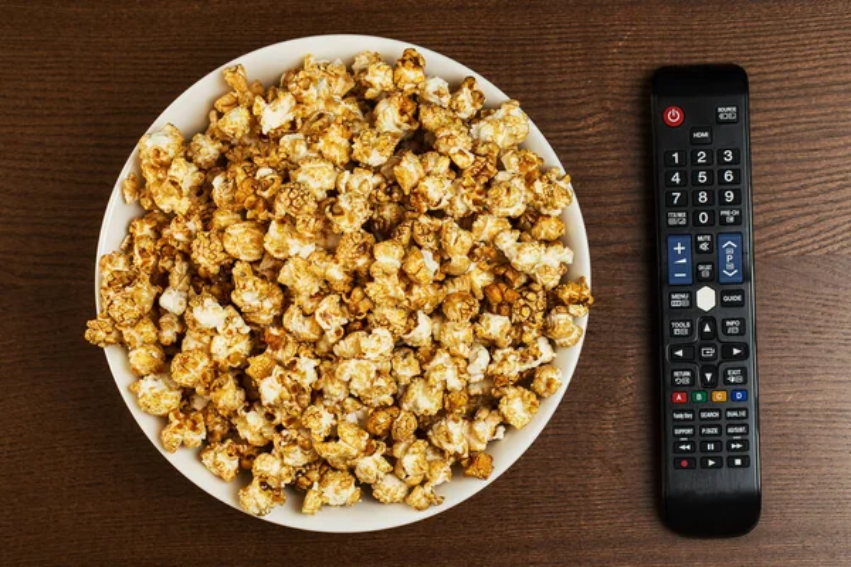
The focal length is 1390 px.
Prompt: how far away is the bowl rim from the camera in this shot
Options: 3001 millimetres | 285 millimetres | 625 millimetres | 1369 millimetres
Response: 625 millimetres

Prompt: Let me know the depth of the black remote control at (708, 299).
Options: 1724 millimetres | 659 millimetres | 1066 millimetres
Response: 659 millimetres

Prompt: More than 340 millimetres between the camera and pixel (841, 133)?
Options: No | Yes
Response: Yes

Prompt: Guess how far pixel (348, 109) is from the lens.
Options: 906 millimetres | 610 millimetres | 1345 millimetres | 1997 millimetres
Response: 610 millimetres

Prompt: Where along the depth axis is pixel (770, 20), counting from the camera?
Options: 1081 millimetres | 2758 millimetres | 1727 millimetres | 676 millimetres
Response: 676 millimetres

